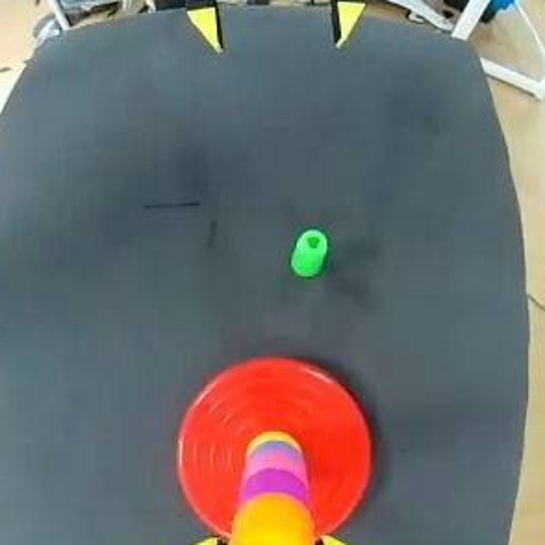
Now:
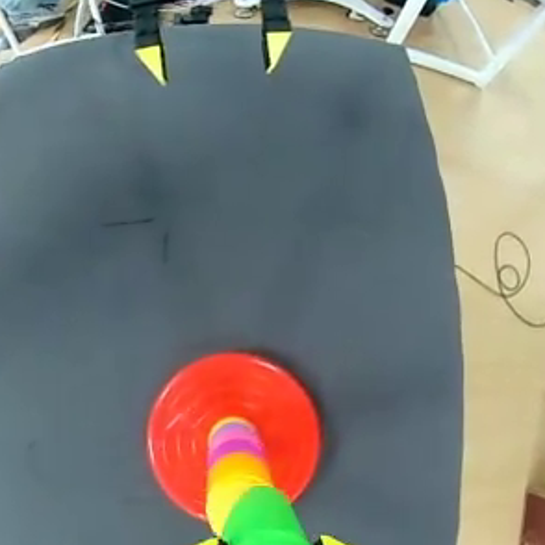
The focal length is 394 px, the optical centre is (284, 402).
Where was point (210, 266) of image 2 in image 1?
[262, 260]
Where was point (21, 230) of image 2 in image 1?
[57, 209]
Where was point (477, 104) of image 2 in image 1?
[536, 116]
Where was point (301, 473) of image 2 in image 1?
[348, 495]
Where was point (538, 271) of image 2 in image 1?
out of view
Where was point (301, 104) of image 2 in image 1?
[366, 95]
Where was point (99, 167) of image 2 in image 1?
[145, 147]
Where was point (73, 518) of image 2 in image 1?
[91, 520]
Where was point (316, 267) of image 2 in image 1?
[378, 271]
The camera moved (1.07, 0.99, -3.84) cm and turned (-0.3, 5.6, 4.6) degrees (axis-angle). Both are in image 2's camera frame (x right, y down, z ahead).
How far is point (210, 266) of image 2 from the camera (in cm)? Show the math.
Same point in image 1: (262, 260)
Lens distortion: too large to triangulate
Depth ≈ 38.9 cm
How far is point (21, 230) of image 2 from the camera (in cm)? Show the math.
Same point in image 1: (57, 209)
Lens distortion: too large to triangulate
Depth ≈ 35.9 cm
